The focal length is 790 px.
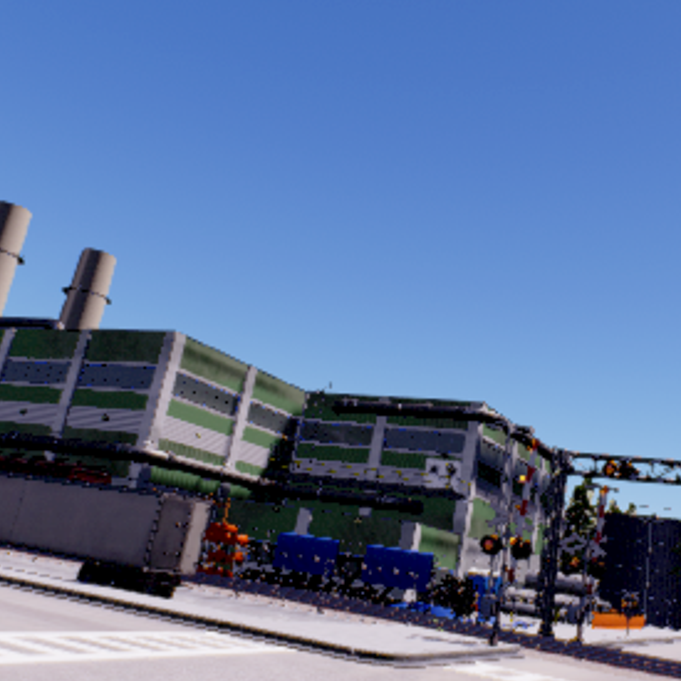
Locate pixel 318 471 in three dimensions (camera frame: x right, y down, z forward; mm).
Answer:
(-1248, 10837, 65585)

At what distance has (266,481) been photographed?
203 ft

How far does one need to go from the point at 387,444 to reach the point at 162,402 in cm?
1806

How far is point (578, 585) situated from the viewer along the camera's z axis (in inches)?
2524

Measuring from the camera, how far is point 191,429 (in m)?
57.4

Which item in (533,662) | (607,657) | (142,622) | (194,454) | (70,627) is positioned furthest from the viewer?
(194,454)

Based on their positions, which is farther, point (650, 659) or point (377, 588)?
point (377, 588)

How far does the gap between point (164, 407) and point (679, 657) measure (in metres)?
35.1

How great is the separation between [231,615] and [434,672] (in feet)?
24.9

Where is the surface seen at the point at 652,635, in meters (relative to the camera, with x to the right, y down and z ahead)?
(23.66, 22.31, 56.76)

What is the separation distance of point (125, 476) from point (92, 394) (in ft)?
23.5

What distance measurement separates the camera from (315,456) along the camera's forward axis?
66175 mm

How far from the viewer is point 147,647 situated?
1819 centimetres

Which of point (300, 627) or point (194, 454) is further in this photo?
point (194, 454)

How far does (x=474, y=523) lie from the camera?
5928 centimetres

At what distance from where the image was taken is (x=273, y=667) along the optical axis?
697 inches

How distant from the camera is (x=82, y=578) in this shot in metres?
31.8

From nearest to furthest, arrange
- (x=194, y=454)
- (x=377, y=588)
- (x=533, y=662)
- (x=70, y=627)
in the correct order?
(x=70, y=627) → (x=533, y=662) → (x=377, y=588) → (x=194, y=454)

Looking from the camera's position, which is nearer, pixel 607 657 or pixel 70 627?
pixel 70 627

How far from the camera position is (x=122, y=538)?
31.3 m

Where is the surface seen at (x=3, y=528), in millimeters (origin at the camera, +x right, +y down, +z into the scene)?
(-13313, 7760, 35006)

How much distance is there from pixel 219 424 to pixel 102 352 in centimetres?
945

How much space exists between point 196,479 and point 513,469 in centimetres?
2578
